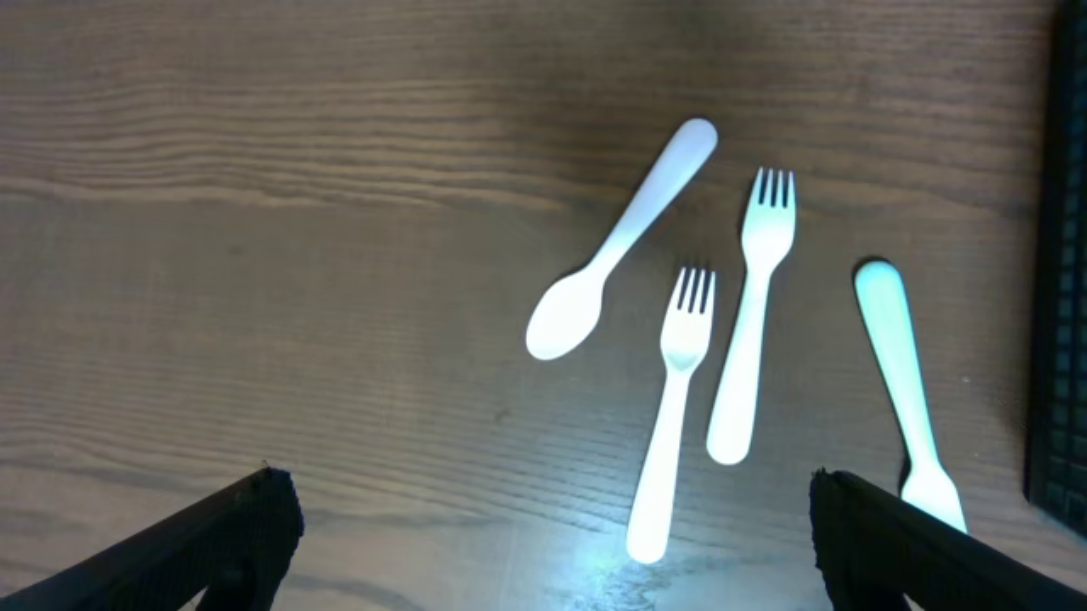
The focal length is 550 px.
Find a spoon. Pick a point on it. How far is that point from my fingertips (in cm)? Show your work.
Where the fingertips would meet: at (541, 501), depth ≈ 9.5 cm
Spoon: at (564, 319), depth ≈ 31.3 cm
Forward = object depth - fingertip depth = 31.3 - 9.5 = 21.8 cm
Right of the fingertips ≈ 1.1 cm
Down from the fingertips ≈ -2.6 cm
Distance = sqrt(forward^2 + right^2 + down^2) = sqrt(21.8^2 + 1.1^2 + (-2.6)^2) = 22.0 cm
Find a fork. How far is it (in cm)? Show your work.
Pixel: (688, 319)
Edges: (646, 561), (697, 269)
Span in the image = sqrt((697 - 646)^2 + (561 - 269)^2) = 296 px
True span ≈ 16.2 cm
Depth = focal length * true span / span in the image = 550 * 16.2 / 296 = 30.1 cm
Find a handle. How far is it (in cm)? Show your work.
Pixel: (651, 511)
Edges: (643, 562), (675, 372)
Span in the image = sqrt((675 - 643)^2 + (562 - 372)^2) = 193 px
True span ≈ 10.6 cm
Depth = focal length * true span / span in the image = 550 * 10.6 / 193 = 30.2 cm
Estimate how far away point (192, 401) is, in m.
0.358
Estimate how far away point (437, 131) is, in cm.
33.7
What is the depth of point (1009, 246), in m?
0.276
